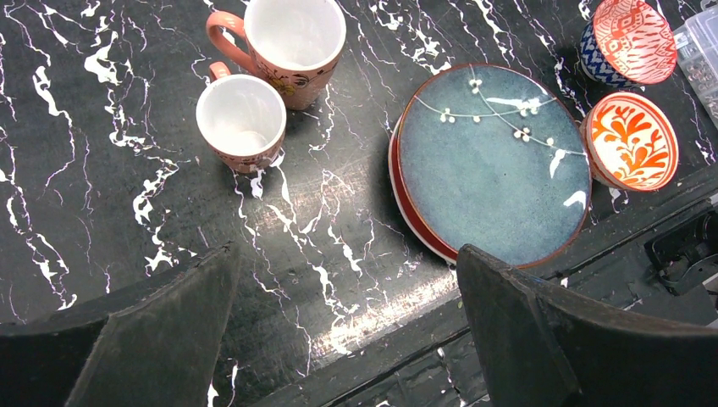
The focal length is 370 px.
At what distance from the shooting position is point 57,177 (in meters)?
0.331

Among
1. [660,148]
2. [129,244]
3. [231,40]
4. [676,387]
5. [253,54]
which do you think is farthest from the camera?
[660,148]

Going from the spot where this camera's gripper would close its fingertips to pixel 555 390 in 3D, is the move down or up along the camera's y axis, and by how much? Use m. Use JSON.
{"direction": "down", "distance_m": 0.022}

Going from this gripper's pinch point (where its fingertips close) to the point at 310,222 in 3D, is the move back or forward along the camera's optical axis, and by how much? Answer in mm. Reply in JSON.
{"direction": "forward", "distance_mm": 220}

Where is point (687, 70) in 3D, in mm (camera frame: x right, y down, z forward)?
(472, -191, 509)

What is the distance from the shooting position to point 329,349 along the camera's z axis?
350 millimetres

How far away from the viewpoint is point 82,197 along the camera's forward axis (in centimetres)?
33.2

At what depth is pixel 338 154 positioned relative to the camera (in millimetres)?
390

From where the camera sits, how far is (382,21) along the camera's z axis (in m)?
0.432

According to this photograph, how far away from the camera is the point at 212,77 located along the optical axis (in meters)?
0.318

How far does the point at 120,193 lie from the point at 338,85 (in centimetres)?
24.5

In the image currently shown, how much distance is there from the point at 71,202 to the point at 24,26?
18.2 centimetres

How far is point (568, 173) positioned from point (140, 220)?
430mm

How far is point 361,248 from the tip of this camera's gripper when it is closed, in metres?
0.227

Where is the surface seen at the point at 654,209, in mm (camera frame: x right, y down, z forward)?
(386, 4, 462)

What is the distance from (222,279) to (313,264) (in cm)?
23.4

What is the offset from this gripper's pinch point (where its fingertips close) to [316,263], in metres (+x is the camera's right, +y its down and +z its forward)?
(-0.033, 0.038, 0.214)

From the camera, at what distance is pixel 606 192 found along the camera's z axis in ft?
1.474

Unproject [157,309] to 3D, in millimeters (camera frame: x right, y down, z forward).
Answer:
(-47, 25, 87)

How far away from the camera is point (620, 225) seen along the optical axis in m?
0.448

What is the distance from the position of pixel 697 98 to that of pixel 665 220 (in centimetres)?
19.8

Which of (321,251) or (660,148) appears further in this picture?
(660,148)

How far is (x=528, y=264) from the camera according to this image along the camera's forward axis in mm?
345

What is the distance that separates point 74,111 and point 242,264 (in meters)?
0.218

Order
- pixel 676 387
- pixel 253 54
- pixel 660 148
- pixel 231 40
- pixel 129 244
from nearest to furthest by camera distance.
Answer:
pixel 676 387
pixel 253 54
pixel 129 244
pixel 231 40
pixel 660 148

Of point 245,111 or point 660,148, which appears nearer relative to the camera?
point 245,111

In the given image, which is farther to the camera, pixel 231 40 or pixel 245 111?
pixel 231 40
